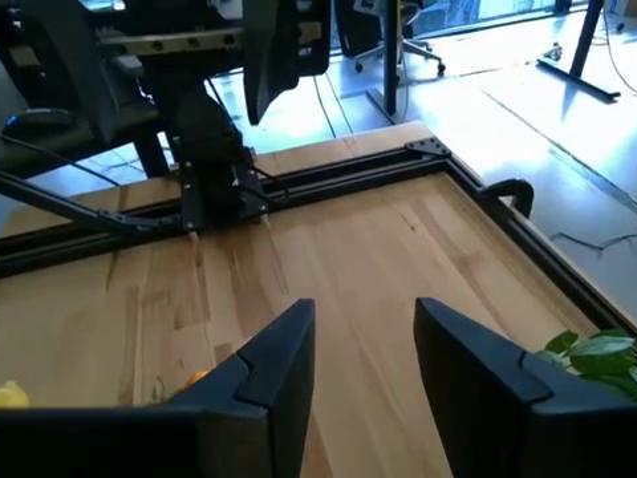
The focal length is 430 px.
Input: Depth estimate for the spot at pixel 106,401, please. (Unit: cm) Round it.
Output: 45 centimetres
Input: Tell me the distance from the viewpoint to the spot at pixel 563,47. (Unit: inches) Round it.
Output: 130 inches
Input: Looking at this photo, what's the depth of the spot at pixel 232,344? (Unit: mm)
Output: 488 millimetres
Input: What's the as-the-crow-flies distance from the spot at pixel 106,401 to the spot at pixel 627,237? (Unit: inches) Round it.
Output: 78 inches
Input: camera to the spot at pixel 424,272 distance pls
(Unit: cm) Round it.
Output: 54 centimetres
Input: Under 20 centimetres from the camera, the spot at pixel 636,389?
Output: No
